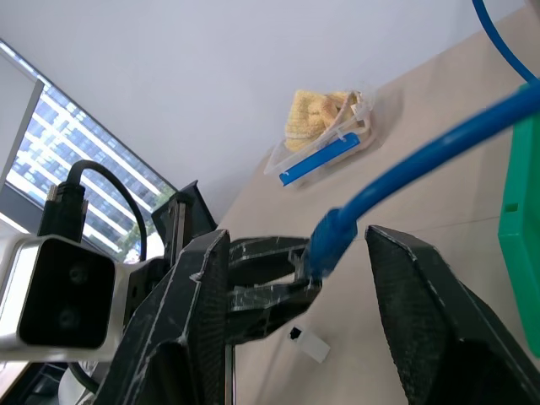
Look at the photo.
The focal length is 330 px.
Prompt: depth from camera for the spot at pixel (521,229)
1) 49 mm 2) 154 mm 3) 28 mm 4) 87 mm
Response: 2)

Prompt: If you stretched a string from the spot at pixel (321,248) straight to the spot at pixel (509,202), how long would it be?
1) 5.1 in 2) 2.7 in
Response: 1)

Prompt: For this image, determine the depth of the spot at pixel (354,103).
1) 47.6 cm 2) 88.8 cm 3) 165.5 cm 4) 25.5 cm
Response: 1)

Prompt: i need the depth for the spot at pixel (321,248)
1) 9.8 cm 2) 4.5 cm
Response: 1)

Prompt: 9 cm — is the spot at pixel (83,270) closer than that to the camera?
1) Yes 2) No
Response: 2)

